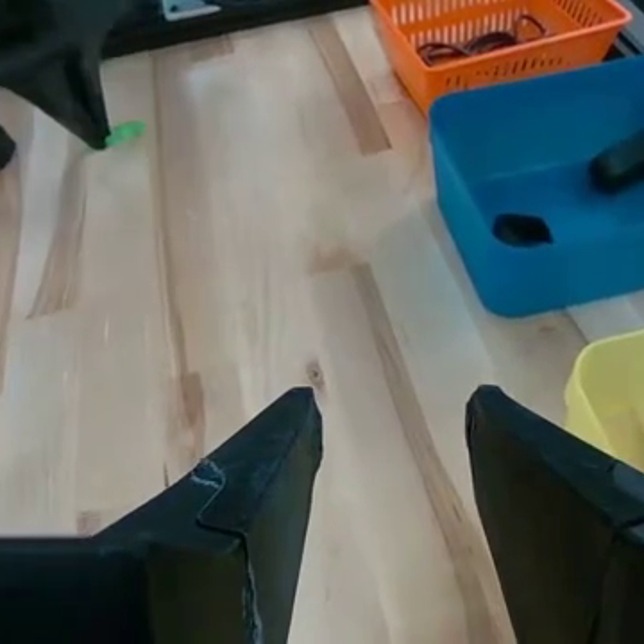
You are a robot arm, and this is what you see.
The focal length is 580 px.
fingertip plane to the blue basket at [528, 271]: 17.6 cm
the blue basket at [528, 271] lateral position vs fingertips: 7.8 cm right
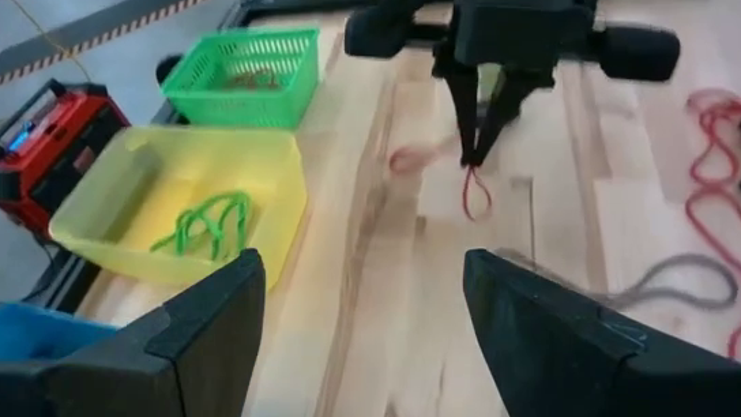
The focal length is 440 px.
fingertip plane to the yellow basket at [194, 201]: 29.6 cm
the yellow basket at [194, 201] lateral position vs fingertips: 13.8 cm left
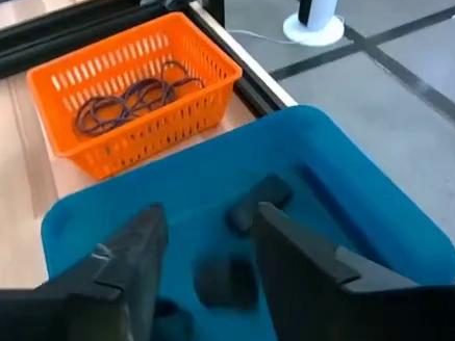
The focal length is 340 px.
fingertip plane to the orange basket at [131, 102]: 22.8 cm
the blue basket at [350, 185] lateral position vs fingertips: 9.5 cm right
